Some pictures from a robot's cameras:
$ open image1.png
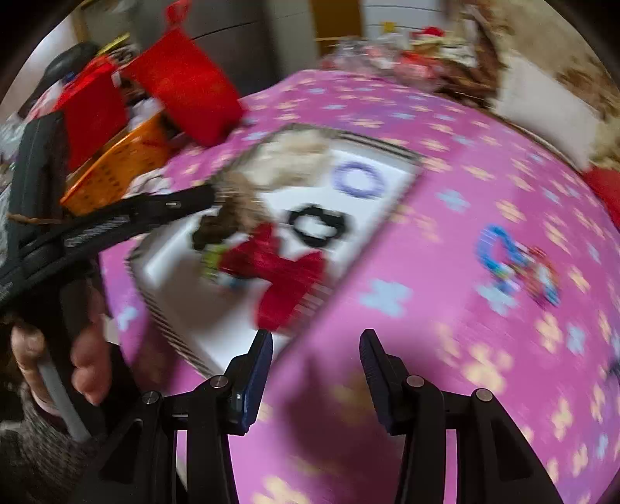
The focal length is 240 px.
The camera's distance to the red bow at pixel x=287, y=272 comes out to 7.9 inches.
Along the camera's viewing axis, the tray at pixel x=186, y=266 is 9.7 inches out.
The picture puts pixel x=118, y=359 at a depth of 7.9 inches.
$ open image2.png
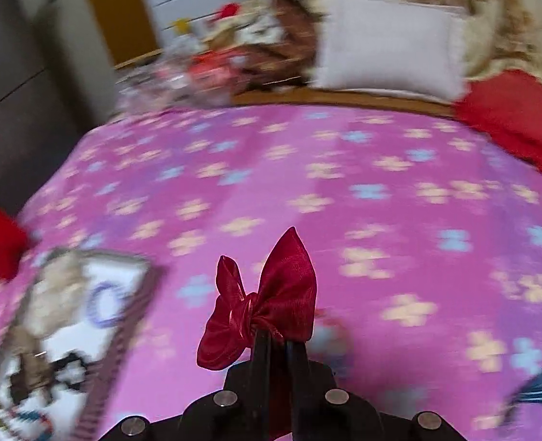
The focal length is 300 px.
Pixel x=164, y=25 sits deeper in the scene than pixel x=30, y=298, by 25.3 inches.
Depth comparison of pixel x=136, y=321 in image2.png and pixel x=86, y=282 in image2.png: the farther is pixel x=86, y=282 in image2.png.
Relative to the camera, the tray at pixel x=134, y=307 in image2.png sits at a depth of 11.4 inches.
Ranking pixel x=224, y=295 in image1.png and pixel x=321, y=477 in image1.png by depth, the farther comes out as pixel x=224, y=295 in image1.png.
